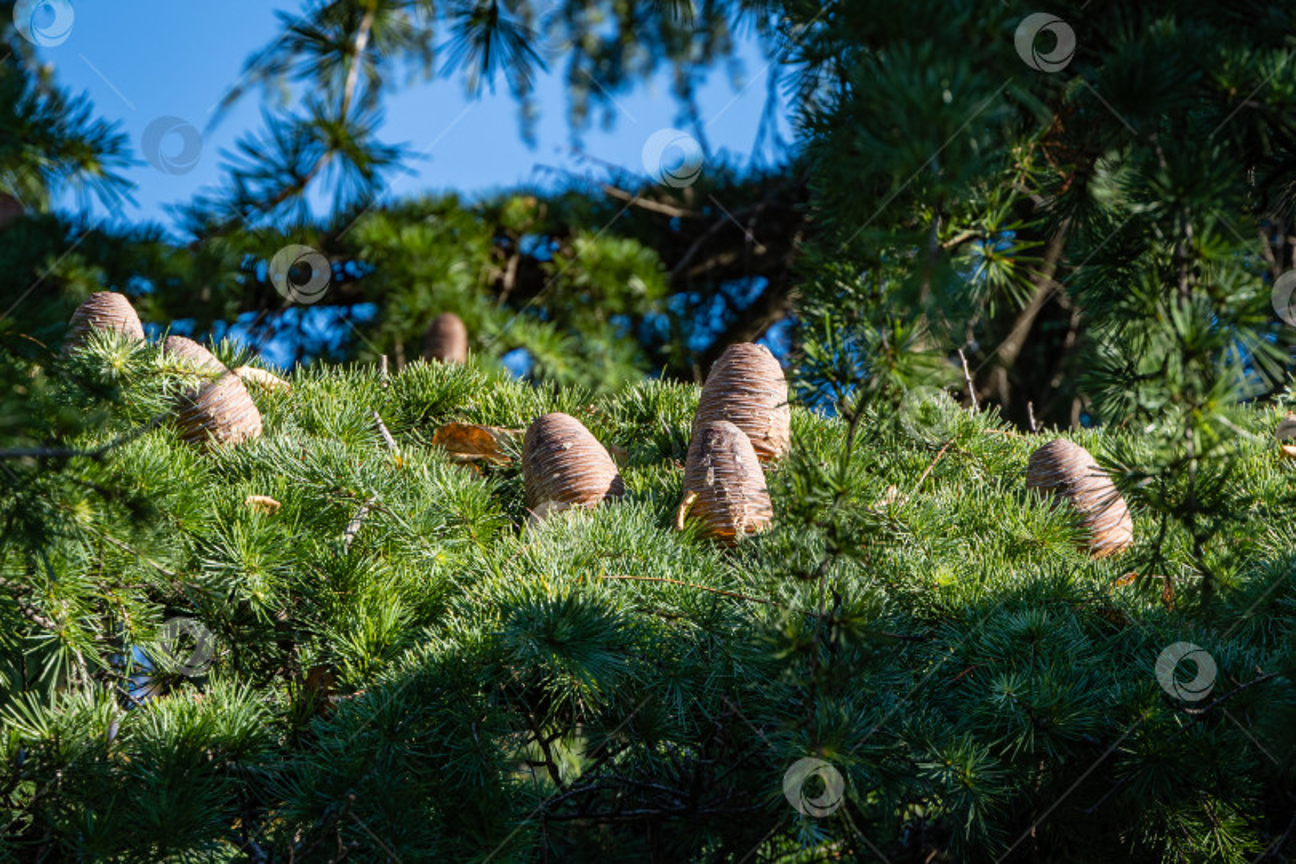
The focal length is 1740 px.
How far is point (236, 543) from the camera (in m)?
1.042
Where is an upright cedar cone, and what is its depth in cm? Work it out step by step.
Location: (725, 484)
Opposite edges: (711, 423), (738, 536)
Size in the image = √((738 - 711)² + (536 - 423)²) = 116 px
True size ≈ 7.8 cm
Depth = focal length · true size / size in the image = 1740 · 7.8 / 116 = 117.0 cm
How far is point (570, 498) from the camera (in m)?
1.179
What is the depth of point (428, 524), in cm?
111.1
